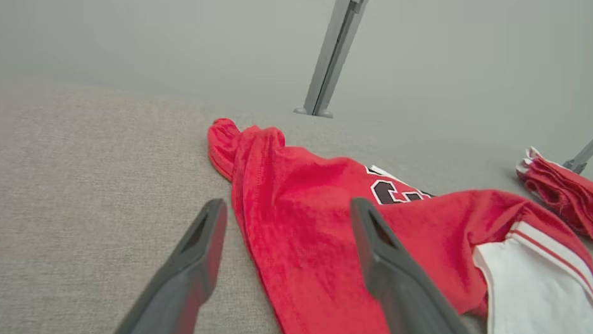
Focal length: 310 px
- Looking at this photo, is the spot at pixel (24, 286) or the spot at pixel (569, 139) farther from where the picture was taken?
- the spot at pixel (569, 139)
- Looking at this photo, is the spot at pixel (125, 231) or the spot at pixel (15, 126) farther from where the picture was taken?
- the spot at pixel (15, 126)
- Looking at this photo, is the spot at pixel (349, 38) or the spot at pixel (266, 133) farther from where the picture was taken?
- the spot at pixel (349, 38)
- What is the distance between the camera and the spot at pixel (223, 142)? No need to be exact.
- 306mm
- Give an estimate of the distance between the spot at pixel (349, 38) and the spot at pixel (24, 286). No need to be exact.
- 704mm
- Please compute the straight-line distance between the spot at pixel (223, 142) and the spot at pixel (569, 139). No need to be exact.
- 1249mm
